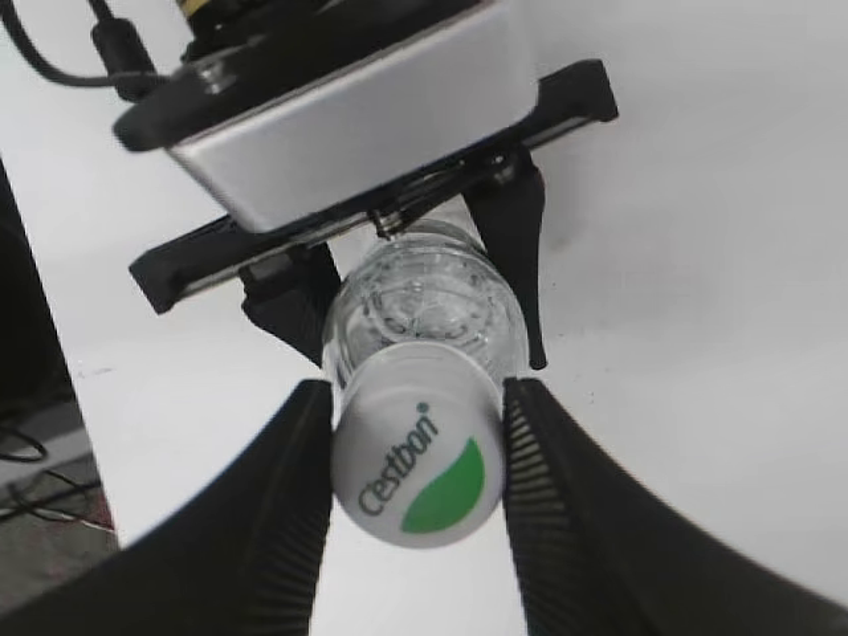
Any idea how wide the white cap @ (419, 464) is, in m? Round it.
Roughly 0.03 m
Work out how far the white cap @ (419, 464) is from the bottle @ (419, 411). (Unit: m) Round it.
Roughly 0.01 m
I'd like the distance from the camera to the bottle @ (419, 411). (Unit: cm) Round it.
Roughly 11 cm
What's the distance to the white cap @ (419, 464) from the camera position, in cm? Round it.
Roughly 11 cm
